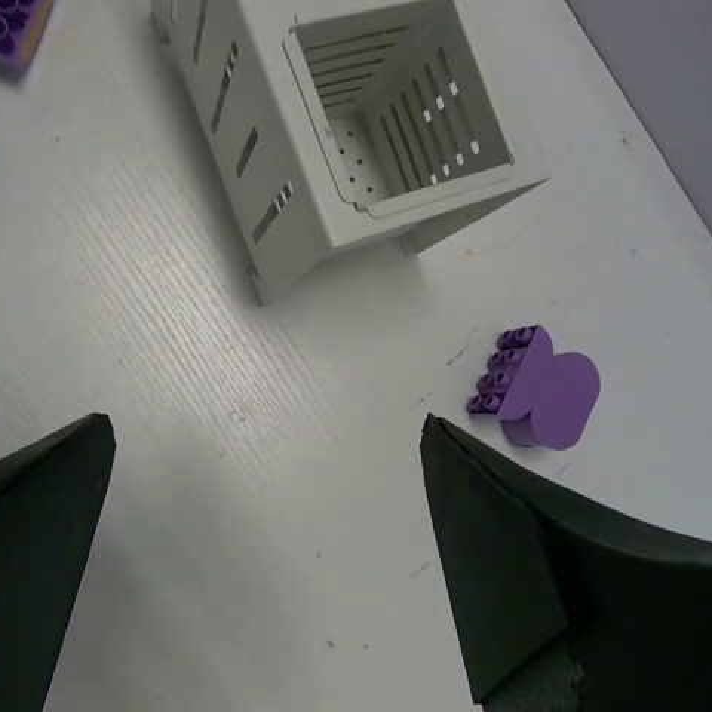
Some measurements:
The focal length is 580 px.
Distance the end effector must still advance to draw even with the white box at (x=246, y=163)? Still 6.5 in.
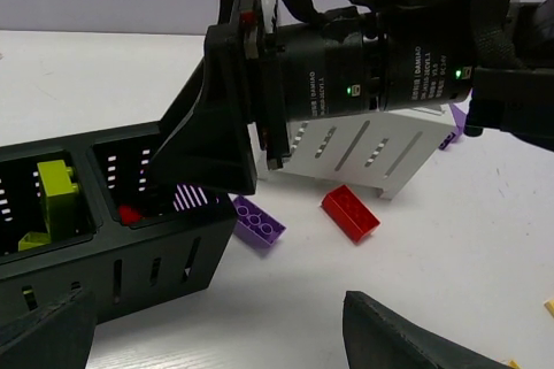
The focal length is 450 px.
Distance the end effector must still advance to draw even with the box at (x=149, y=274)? Still 5.2 in.
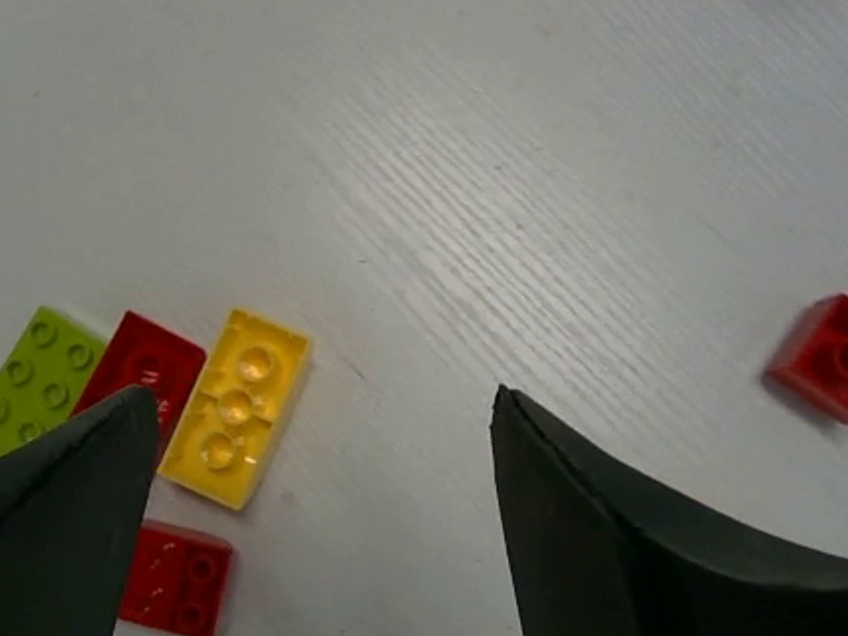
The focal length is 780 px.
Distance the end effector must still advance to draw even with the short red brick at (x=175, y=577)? Still 0.7 in.
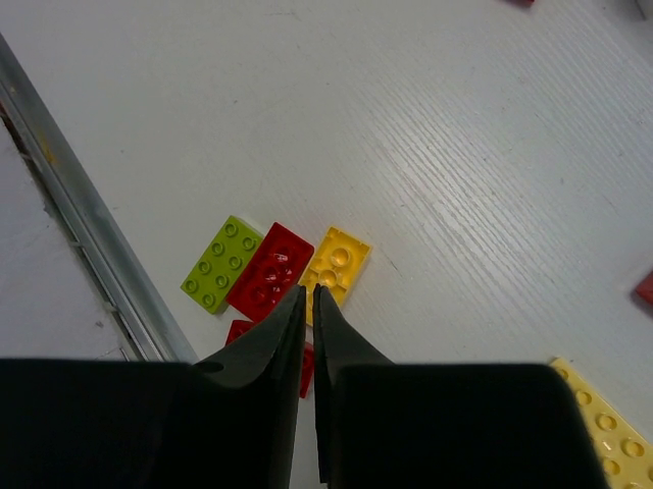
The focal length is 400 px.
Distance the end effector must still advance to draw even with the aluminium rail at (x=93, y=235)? Still 5.1 in.
